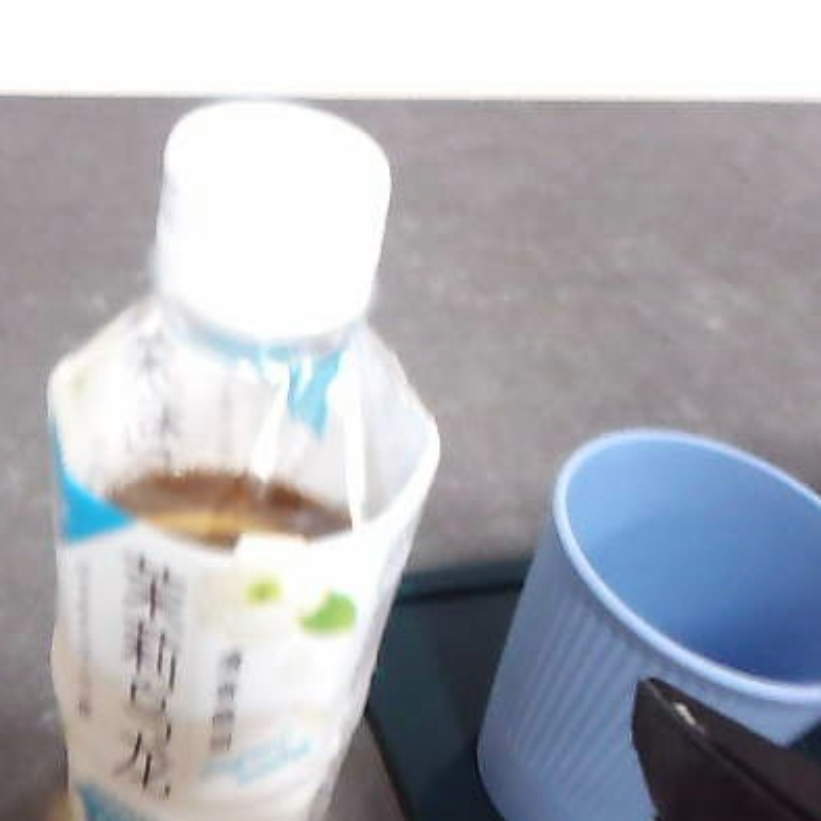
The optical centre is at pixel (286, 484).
Query: Find the bottle in the camera frame (x right, y down, z forward) and report its coordinates in centimetres.
Result: -0.6, -0.6, 13.5
